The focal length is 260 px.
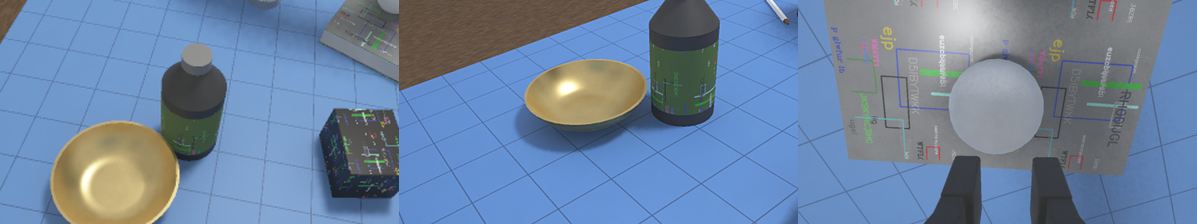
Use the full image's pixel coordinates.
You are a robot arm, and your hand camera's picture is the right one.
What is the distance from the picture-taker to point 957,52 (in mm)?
174

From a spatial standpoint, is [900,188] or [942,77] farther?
[900,188]

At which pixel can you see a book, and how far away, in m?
(947, 35), 0.170 m

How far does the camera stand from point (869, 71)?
0.587 feet

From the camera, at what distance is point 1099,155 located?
0.662 feet

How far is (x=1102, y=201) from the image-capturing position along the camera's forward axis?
0.252 m

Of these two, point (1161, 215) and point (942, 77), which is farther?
point (1161, 215)

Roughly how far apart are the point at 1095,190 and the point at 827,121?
250 millimetres

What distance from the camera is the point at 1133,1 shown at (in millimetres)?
162

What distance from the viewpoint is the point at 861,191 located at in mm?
249

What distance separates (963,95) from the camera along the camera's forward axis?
13.6 centimetres

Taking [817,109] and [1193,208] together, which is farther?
[1193,208]

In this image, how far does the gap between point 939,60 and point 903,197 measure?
149mm

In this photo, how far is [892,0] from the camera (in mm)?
162

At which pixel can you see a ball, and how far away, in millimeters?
(996, 106), 129 millimeters

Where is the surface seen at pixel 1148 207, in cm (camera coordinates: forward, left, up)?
(25.4, -14.8, -9.4)

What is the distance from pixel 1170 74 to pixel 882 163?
0.257m

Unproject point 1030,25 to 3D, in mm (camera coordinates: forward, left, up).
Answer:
(167, -21, 56)

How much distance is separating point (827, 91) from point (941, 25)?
0.393 ft
